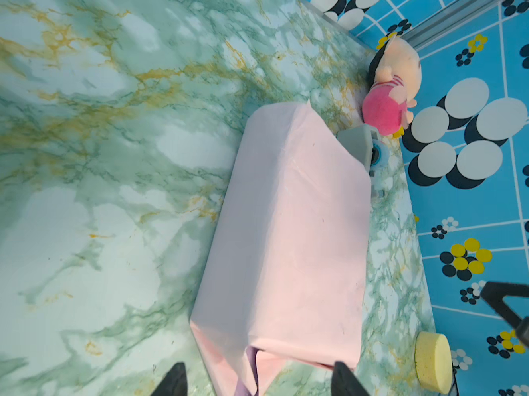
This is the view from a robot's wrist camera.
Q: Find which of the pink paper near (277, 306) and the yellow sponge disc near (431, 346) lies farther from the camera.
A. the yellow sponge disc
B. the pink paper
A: A
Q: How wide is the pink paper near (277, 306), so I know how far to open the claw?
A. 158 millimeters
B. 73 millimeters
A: A
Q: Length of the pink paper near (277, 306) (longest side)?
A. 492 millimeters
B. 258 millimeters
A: B
